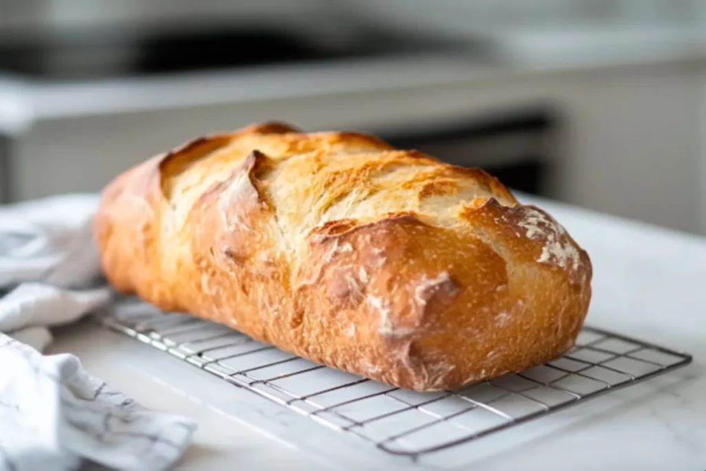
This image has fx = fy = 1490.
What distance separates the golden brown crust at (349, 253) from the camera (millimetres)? That's 685 mm.
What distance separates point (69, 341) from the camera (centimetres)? 79.1 cm.
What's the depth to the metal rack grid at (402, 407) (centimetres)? Estimated at 68.5 cm.
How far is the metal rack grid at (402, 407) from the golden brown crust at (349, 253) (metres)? Somewhere around 0.075 m.
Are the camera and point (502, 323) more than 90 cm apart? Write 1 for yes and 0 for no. 0
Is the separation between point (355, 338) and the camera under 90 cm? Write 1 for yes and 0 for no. 1
